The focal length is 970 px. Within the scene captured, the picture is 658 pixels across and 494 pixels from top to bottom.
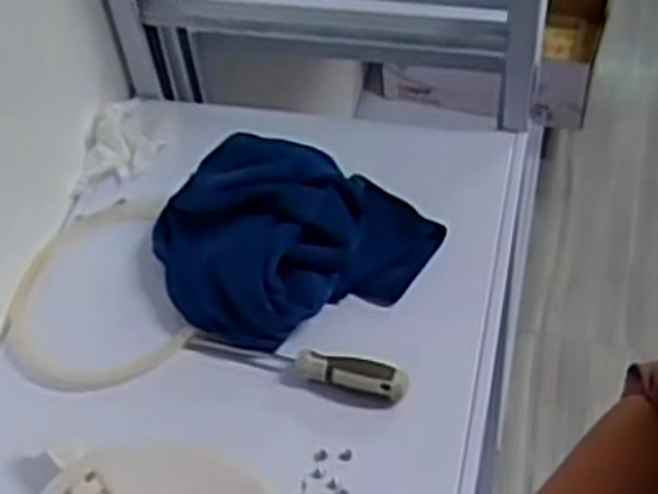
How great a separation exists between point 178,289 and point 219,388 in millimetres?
96

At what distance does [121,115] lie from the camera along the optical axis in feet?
3.21

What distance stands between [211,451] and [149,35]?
48.3 centimetres

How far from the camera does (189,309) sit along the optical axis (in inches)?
31.95

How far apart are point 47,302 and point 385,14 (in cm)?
42.4

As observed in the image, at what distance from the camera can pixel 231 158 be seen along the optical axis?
2.699 feet

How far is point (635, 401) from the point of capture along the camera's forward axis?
483 mm

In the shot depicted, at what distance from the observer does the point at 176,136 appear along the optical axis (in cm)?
97.3

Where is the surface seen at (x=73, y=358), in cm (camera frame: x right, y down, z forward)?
(-21.0, 9.2, 80.3)

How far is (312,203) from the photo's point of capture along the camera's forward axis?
0.79 metres

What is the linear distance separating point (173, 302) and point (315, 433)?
0.571 ft

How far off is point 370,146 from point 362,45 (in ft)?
0.56

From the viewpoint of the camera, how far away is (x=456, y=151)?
3.036 ft

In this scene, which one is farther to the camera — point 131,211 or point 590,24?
point 590,24

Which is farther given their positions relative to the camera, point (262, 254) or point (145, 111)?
point (145, 111)

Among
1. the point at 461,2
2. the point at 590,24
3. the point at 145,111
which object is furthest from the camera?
the point at 590,24

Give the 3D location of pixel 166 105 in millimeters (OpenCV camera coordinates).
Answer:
(-173, -151, 1042)

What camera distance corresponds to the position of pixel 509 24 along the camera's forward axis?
92.6 centimetres

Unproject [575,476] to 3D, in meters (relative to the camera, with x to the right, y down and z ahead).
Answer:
(0.121, 0.112, 0.472)

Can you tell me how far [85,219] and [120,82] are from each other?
16.8cm

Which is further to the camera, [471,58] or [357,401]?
[471,58]

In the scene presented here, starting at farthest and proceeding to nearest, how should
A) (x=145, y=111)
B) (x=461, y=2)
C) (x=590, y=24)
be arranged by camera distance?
(x=590, y=24), (x=145, y=111), (x=461, y=2)

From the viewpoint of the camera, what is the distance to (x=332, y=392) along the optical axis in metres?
0.76
